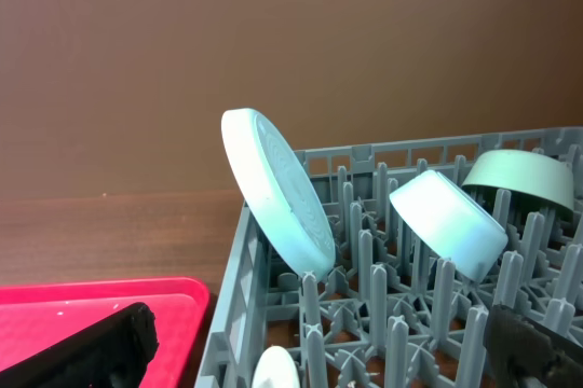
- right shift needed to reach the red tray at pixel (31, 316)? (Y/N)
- N.
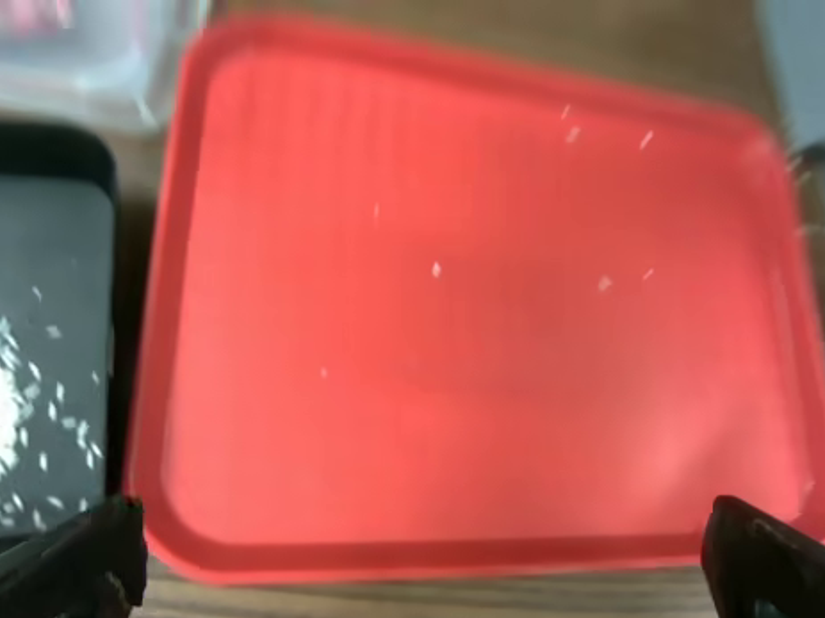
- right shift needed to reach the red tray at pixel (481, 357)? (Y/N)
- Y.
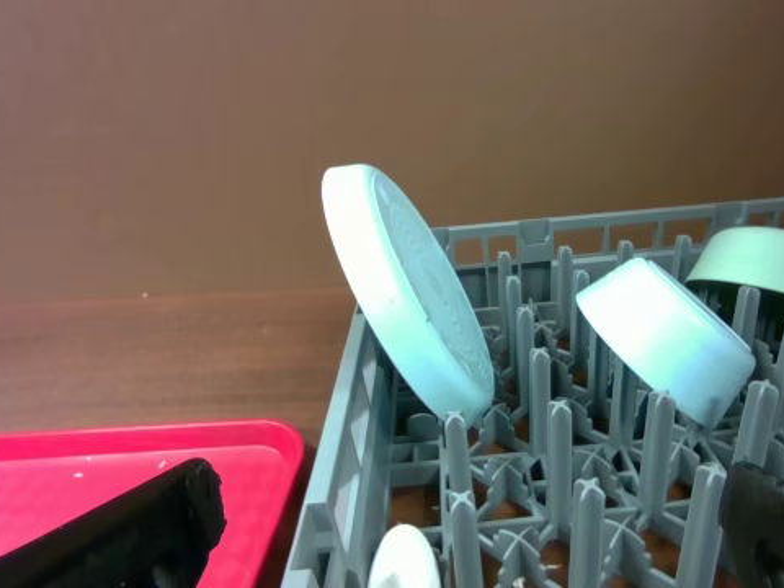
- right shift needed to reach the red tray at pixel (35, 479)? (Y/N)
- N.
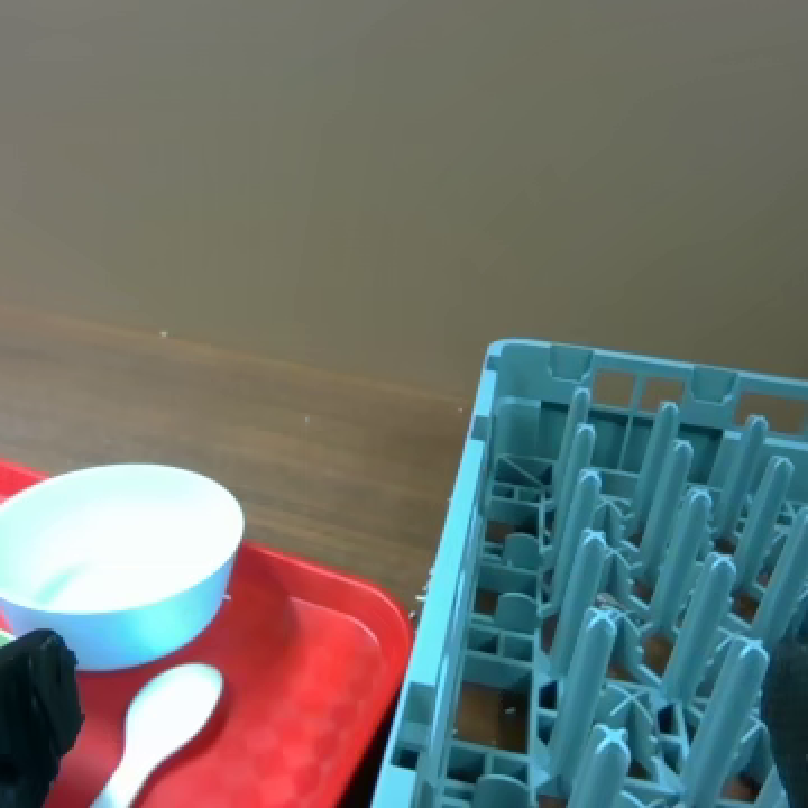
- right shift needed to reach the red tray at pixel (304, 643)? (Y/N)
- N.
